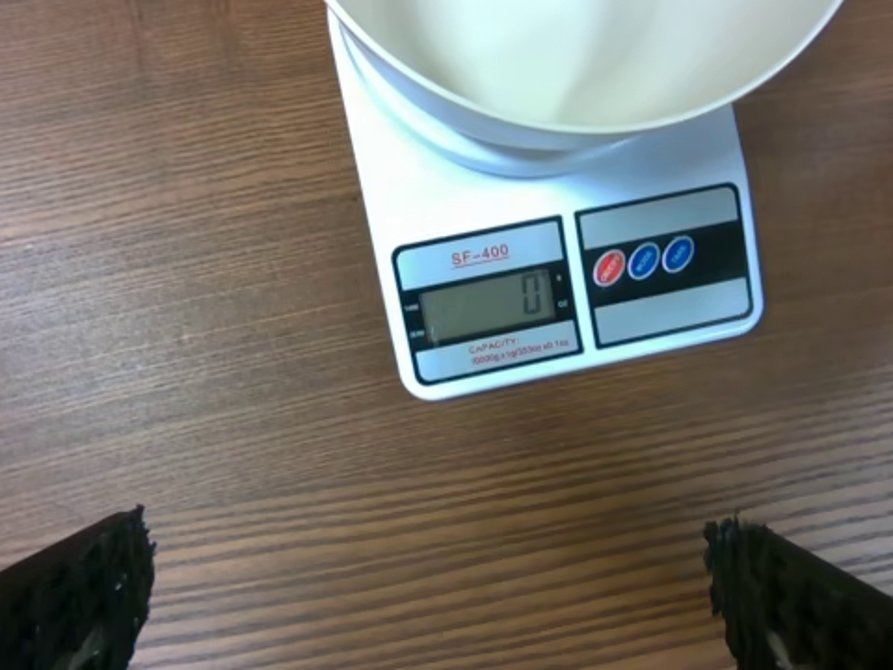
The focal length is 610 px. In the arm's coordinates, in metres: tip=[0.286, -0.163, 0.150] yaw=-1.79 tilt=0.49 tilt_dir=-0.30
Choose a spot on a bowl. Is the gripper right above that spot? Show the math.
Bowl: at (573, 75)
Spot straight below the gripper: (425, 429)
Offset right in the picture: about 0.051 m
Offset up in the picture: about 0.133 m
Picture right, in the arm's axes = (cos(yaw), sin(yaw)) = (cos(-1.79), sin(-1.79)) = (-0.217, -0.976)
Picture up, in the arm's axes = (-sin(yaw), cos(yaw)) = (0.976, -0.217)
Move = offset right * picture right + offset up * picture up = 0.051 * (-0.217, -0.976) + 0.133 * (0.976, -0.217) = (0.119, -0.079) m
Goal = tip + move = (0.286, -0.163) + (0.119, -0.079) = (0.405, -0.242) m
Distance to move = sqrt(0.119^2 + (-0.079)^2) = 0.143 m
Lined up (within 0.02 m)? 0.143 >= 0.02, so no
